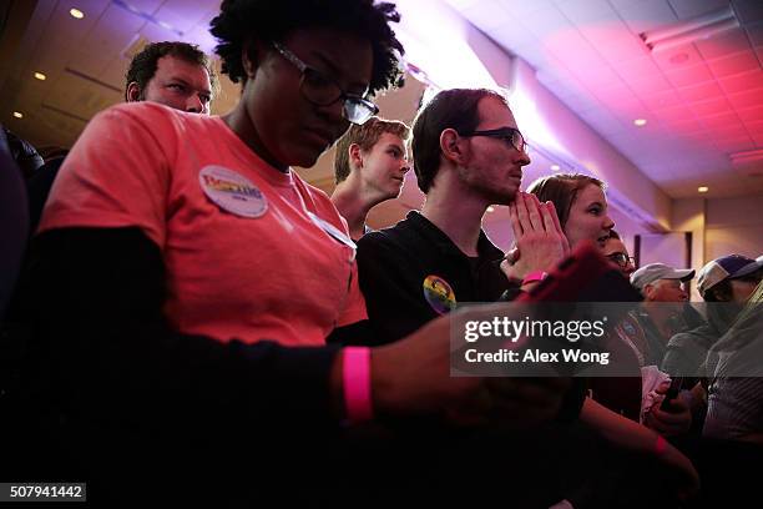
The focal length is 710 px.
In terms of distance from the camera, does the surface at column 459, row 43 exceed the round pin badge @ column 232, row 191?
Yep.
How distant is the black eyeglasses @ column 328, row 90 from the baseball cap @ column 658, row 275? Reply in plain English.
About 2.4 m apart.
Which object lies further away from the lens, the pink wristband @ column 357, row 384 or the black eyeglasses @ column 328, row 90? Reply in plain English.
Looks like the black eyeglasses.
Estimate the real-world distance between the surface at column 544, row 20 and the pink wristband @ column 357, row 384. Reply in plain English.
Straight line: 3.2 m.
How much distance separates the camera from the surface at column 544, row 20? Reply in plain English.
That's 3.5 m.
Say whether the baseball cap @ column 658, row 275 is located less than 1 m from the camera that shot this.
Nope.
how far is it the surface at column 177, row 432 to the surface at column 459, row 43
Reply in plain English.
They're about 3.1 m apart.
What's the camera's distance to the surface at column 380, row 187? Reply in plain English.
Estimated at 2.0 m.
